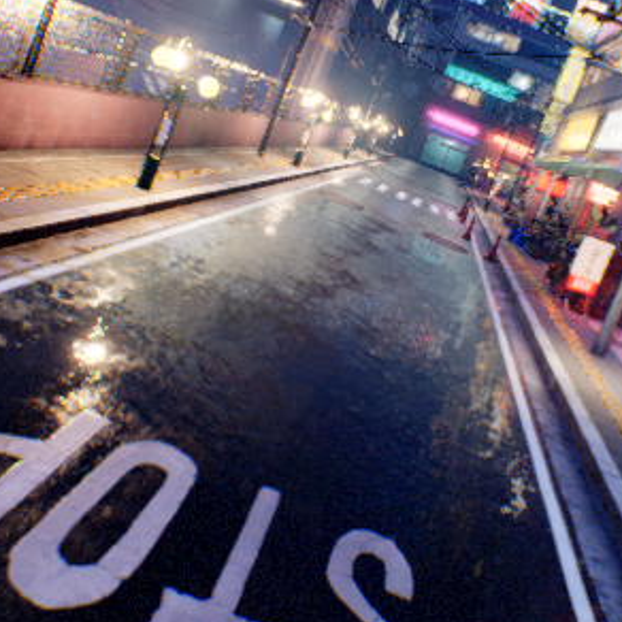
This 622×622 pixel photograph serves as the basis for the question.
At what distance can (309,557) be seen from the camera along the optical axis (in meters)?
4.43

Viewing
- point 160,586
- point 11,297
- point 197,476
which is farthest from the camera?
point 11,297

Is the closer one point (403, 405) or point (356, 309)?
point (403, 405)

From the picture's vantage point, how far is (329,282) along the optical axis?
411 inches

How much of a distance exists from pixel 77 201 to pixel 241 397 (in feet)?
14.0

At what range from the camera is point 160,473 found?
4.69 meters

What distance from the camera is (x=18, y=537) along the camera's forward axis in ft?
12.6

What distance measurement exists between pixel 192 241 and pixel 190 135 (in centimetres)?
696

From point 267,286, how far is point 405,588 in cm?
522

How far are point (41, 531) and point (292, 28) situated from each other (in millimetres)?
60976

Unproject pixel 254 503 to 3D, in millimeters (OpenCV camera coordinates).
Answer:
(-320, 1168, 4732)

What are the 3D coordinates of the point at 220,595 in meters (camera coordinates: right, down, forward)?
(-0.43, 1.40, 3.92)

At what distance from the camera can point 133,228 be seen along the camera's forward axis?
9.34 m

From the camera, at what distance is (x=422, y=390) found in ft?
25.0

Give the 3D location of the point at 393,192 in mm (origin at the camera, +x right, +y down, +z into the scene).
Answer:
(3370, -4889, 26917)

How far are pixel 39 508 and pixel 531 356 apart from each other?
8.10m

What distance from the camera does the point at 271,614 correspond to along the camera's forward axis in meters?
3.91

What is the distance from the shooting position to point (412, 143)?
63.5 m

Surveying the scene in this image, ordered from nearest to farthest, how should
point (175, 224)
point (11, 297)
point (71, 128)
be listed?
1. point (11, 297)
2. point (175, 224)
3. point (71, 128)

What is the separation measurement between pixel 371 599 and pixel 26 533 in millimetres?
1887

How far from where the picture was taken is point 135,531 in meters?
4.15

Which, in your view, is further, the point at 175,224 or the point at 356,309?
the point at 175,224
